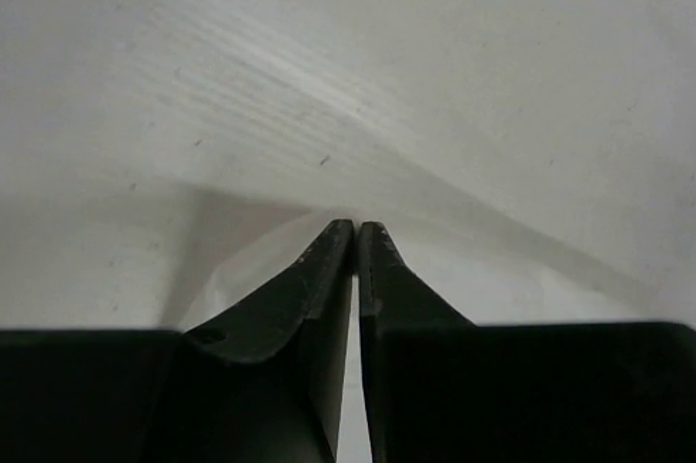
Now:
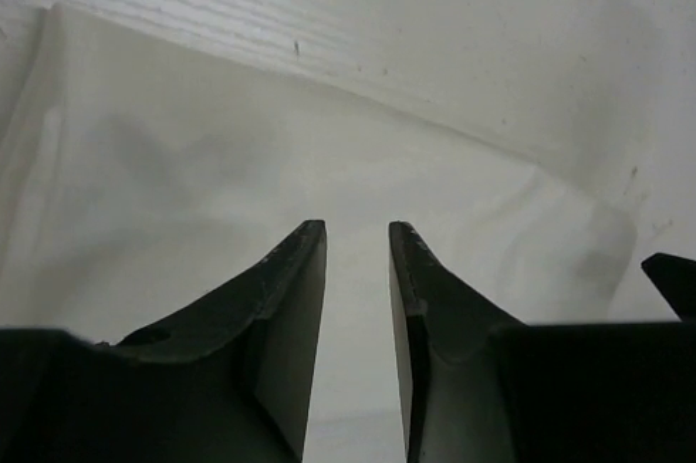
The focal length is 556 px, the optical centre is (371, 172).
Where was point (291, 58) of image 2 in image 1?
hidden
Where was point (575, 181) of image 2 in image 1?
hidden
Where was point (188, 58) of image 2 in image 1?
hidden
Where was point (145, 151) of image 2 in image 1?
hidden
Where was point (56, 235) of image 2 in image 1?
hidden
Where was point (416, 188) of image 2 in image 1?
hidden
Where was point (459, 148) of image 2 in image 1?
hidden
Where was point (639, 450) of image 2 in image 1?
on the gripper
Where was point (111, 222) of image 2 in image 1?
hidden
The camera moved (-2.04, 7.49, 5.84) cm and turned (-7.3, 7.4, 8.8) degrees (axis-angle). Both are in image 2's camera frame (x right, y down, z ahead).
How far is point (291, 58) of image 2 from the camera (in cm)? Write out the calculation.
In image 1: hidden, so can't triangulate
Depth by eye ≈ 19.7 cm
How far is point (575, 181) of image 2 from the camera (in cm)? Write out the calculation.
In image 1: hidden, so can't triangulate
Depth by eye ≈ 34.7 cm
